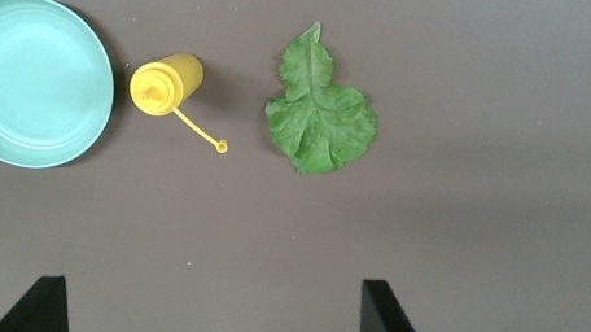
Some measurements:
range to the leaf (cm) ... 57.3
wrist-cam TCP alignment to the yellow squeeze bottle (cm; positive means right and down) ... (-6.0, -5.2)
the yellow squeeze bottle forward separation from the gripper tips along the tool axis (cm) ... 27.6
